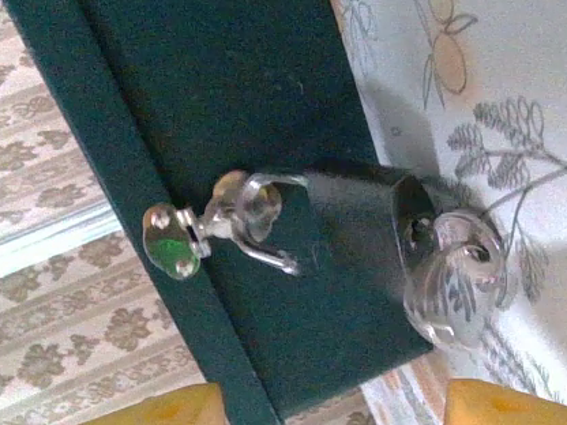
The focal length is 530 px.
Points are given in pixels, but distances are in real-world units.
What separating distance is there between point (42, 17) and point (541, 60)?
11.2 cm

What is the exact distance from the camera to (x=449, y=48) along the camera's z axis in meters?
0.086

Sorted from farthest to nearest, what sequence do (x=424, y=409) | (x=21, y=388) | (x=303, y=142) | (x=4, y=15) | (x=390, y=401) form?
1. (x=21, y=388)
2. (x=4, y=15)
3. (x=390, y=401)
4. (x=424, y=409)
5. (x=303, y=142)

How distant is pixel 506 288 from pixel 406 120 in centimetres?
4.3

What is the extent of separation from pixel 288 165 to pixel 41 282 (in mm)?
827

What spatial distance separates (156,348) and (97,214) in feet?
0.755

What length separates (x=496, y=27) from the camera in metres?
0.071

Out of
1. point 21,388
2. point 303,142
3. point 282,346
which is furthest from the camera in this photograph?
point 21,388

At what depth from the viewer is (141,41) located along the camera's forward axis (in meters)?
0.135

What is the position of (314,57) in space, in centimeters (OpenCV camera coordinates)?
(0.8, -4.2, 14.2)

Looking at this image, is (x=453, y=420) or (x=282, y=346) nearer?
(x=453, y=420)

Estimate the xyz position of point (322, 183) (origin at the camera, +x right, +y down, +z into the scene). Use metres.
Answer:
(0.010, -0.007, 0.130)

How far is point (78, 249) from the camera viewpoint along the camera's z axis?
2.899 feet

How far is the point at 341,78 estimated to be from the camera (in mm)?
145

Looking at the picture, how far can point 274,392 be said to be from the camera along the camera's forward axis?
0.175m

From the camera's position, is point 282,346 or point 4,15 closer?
point 282,346

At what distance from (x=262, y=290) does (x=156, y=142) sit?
0.053 m

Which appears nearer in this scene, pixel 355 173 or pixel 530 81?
pixel 530 81

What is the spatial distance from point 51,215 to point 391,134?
0.816 meters

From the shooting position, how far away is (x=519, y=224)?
87 mm

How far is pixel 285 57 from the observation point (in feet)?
0.464

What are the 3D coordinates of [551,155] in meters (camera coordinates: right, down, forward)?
(0.037, -0.008, 0.070)

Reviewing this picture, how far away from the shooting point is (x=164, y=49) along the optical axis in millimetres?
137
